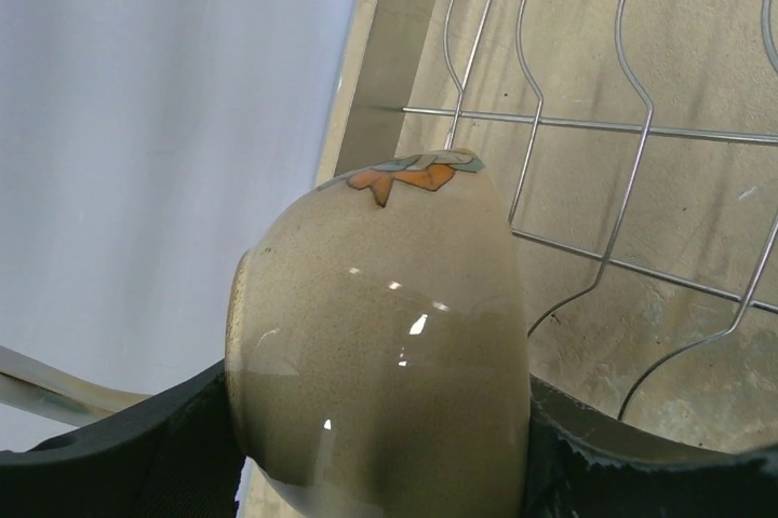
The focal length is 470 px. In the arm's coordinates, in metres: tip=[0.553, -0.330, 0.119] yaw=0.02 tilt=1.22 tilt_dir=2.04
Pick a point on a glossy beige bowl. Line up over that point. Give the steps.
Glossy beige bowl: pixel (381, 325)
Going straight down, the gripper lands at: (537, 343)
Offset right in the image ≈ 0.056 m (measured in the arm's xy plane; from this camera angle, the point appears left of the landing spot)
Offset up in the image ≈ 0.002 m
Image right, in the arm's axes = (cos(yaw), sin(yaw)) = (cos(0.02), sin(0.02)) = (1.000, 0.020)
Image up, in the arm's axes = (-sin(yaw), cos(yaw)) = (-0.020, 1.000)
Move = offset right * image right + offset up * image up = 0.056 * (1.000, 0.020) + 0.002 * (-0.020, 1.000) = (0.056, 0.003) m
Goal = tip + move = (0.553, -0.330) + (0.056, 0.003) = (0.609, -0.327) m
Length of the move = sqrt(0.056^2 + 0.003^2) = 0.056 m
Already lined up (within 0.02 m)? 0.056 >= 0.02, so no
